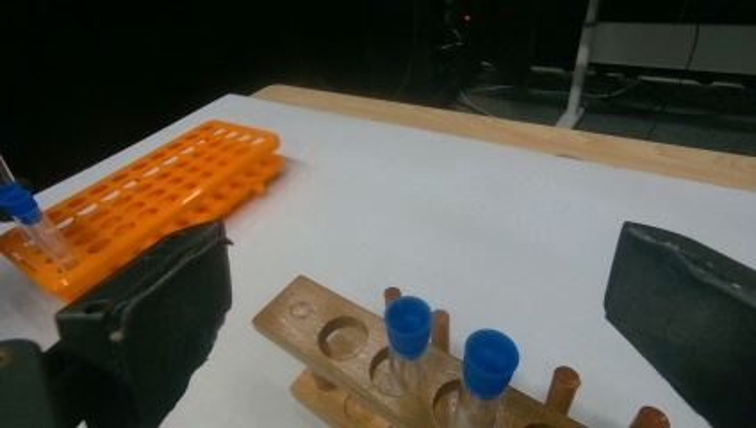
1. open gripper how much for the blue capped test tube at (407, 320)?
about 13 mm
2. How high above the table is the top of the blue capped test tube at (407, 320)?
about 126 mm
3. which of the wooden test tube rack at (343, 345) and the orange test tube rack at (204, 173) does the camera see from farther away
the orange test tube rack
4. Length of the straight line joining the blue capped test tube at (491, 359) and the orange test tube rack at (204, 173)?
about 344 mm
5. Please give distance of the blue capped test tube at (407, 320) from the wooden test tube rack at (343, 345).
about 59 mm
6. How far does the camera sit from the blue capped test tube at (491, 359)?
about 120 mm
